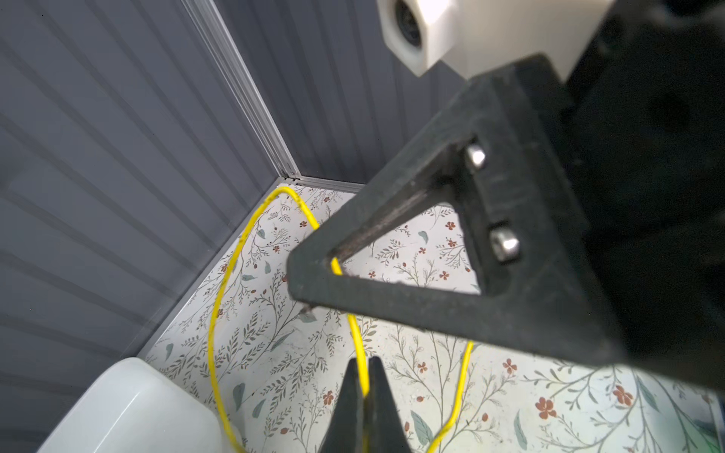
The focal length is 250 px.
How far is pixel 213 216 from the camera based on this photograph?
0.547 m

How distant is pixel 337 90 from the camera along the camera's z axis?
46.6 centimetres

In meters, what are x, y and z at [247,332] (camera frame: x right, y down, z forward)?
(-0.189, 0.161, 0.414)

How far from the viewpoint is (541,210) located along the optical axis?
0.181 feet

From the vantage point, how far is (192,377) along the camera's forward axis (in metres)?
0.390

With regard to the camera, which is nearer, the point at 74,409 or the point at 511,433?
the point at 511,433

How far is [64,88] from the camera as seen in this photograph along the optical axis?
333 millimetres

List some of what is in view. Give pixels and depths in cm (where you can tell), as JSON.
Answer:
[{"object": "yellow cable", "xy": [211, 338]}, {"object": "table", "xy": [510, 412], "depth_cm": 28.2}]

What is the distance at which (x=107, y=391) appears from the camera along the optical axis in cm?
35.3

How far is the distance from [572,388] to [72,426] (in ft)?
2.018

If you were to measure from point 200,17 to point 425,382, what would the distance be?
649 millimetres

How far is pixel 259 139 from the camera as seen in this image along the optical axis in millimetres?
618

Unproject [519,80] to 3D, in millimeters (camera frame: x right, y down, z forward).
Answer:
(39, -34, 63)

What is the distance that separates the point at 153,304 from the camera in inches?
18.59

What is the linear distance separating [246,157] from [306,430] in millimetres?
520

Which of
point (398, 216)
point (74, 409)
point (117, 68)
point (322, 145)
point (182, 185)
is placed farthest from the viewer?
point (322, 145)

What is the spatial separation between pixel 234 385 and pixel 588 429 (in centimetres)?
43.1

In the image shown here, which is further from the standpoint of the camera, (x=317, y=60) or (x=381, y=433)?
(x=317, y=60)
